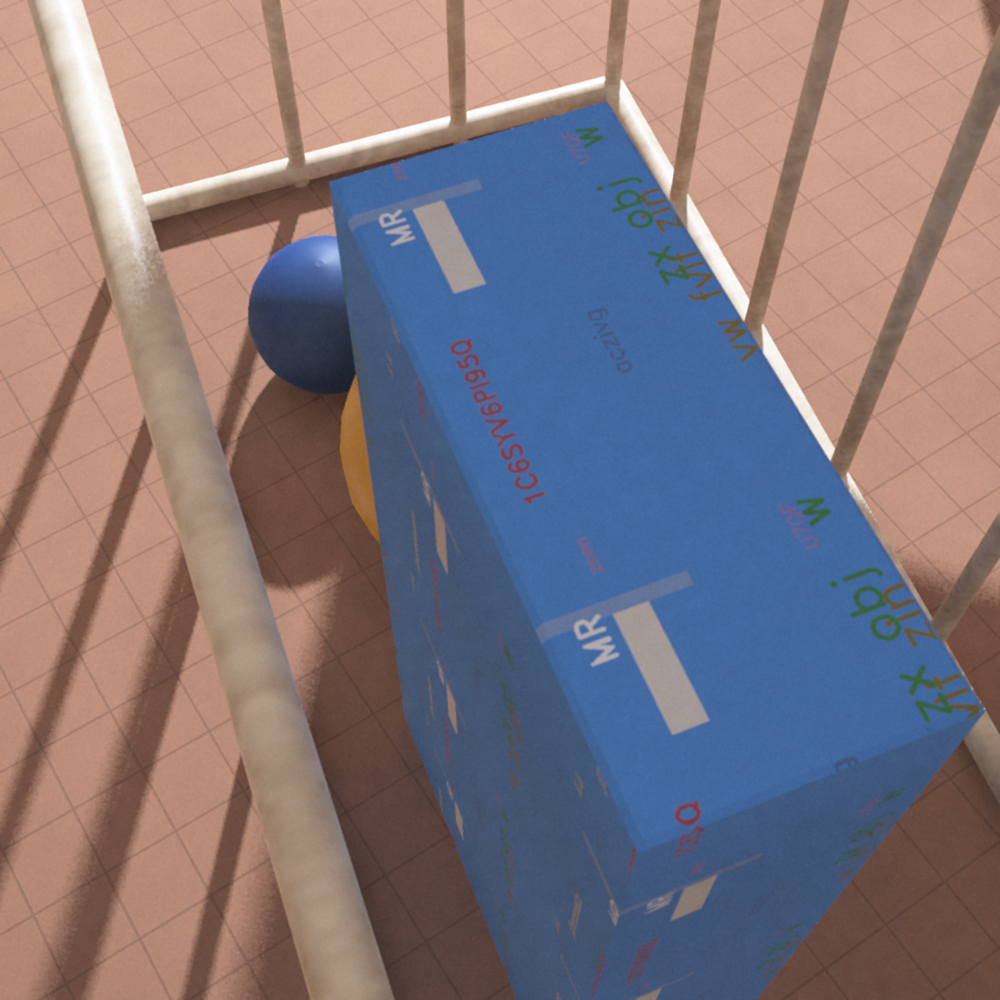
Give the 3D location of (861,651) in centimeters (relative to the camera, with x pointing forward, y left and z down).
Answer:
(13.9, -3.6, 1.5)

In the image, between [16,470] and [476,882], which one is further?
[16,470]

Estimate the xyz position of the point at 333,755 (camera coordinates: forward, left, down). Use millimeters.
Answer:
(317, 38, 58)

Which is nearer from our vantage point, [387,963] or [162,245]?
[387,963]

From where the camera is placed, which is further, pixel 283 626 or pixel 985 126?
pixel 283 626

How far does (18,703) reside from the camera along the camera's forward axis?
0.32 meters

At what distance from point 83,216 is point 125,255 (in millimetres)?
240

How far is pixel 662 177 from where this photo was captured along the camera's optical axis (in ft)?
1.30

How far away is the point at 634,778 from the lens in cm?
13.2

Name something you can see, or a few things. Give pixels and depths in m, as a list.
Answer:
- ball (304, 317): 0.336 m

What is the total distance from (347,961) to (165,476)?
2.34 inches

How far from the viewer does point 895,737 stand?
0.13m

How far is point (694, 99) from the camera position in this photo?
0.36 m

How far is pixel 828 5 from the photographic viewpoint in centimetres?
27.8

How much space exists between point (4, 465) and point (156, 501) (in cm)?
4.1

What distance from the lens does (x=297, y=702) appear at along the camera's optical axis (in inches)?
5.77

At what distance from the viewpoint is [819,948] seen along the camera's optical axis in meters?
0.29

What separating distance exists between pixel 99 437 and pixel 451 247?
0.22 m
